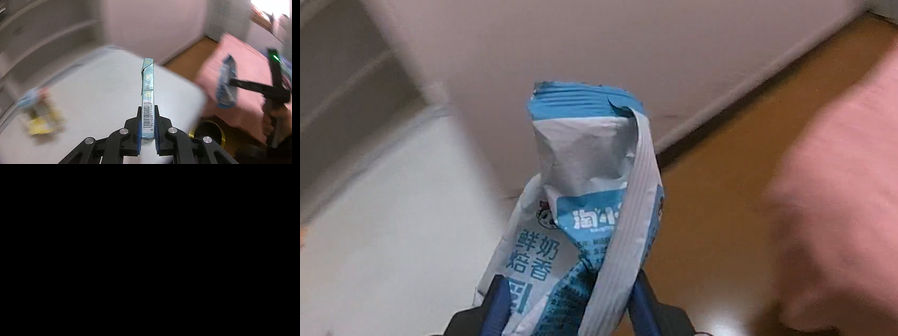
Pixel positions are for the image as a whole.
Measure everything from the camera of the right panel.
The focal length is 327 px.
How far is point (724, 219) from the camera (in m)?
0.881
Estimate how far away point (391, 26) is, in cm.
51.9
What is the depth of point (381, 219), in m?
0.326
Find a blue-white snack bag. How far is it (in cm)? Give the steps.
Pixel: (578, 258)
Edge pixels: (500, 240), (637, 277)
Size in the image = √((637 − 500)² + (277 − 240)²) = 142 px
Physical size ≈ 5.3 cm
Distance from the camera = focal length × physical size / size in the image = 327 × 5.3 / 142 = 12.2 cm
